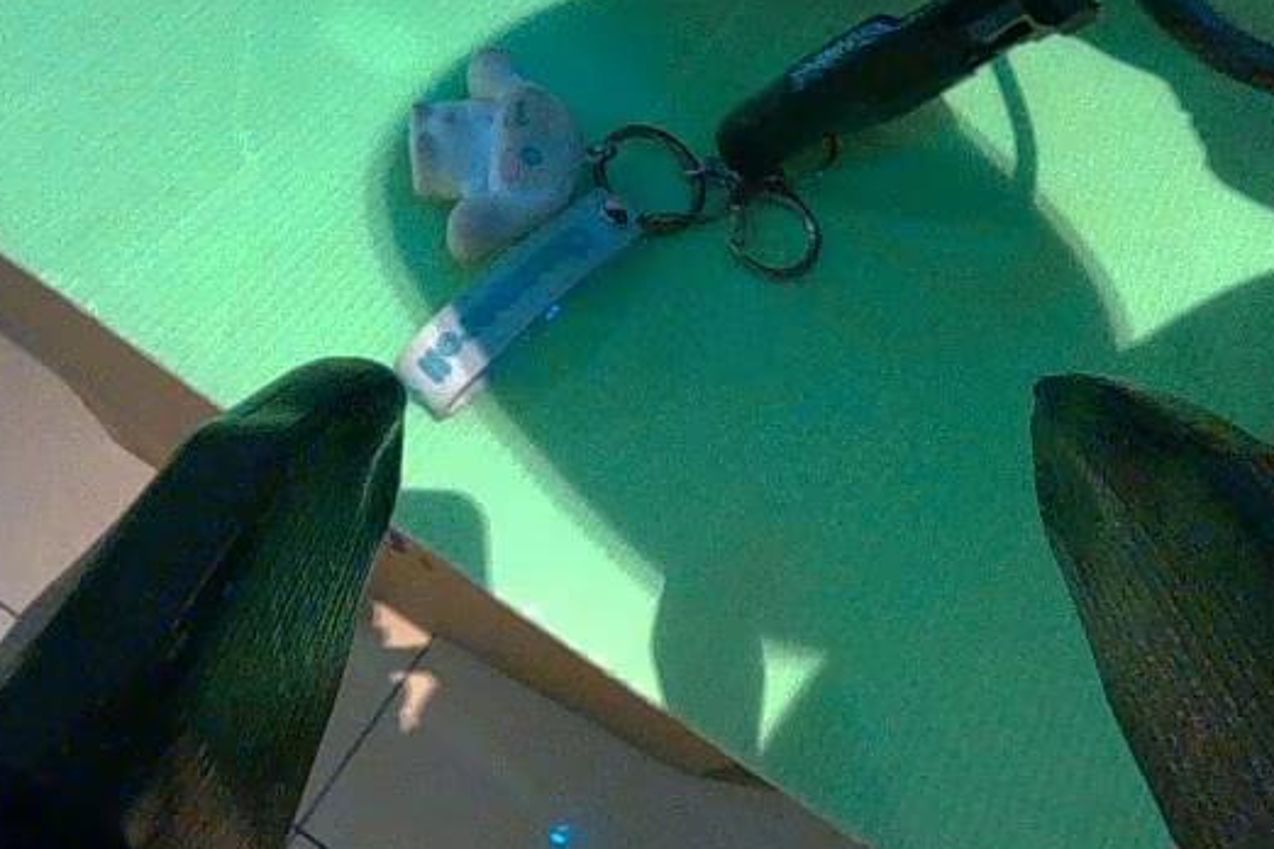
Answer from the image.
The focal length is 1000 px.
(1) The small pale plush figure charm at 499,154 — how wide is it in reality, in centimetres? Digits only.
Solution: 3.5
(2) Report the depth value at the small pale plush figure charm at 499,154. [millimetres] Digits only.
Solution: 209
